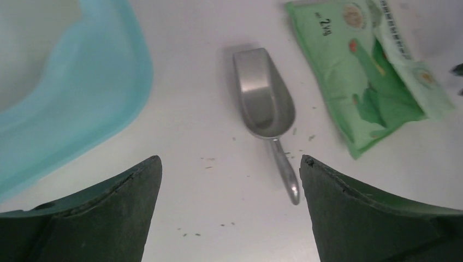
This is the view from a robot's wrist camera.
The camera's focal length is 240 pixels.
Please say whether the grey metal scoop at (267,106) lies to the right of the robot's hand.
Yes.
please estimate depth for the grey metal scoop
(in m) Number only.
0.363
